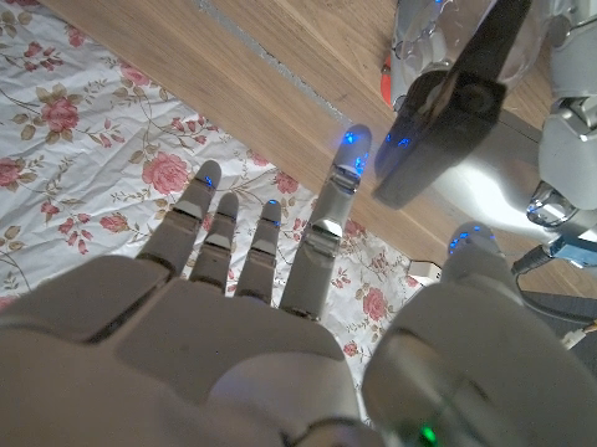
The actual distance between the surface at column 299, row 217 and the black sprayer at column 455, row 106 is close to 0.590 meters.
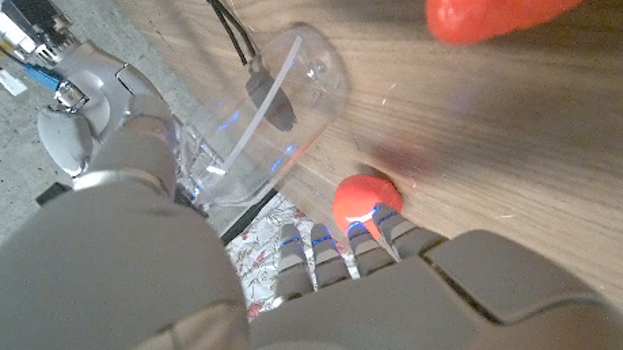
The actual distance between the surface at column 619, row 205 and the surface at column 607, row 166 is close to 0.019 meters.
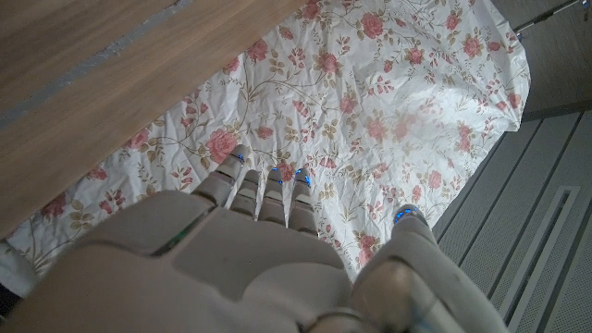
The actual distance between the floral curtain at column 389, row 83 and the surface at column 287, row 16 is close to 0.356 meters.
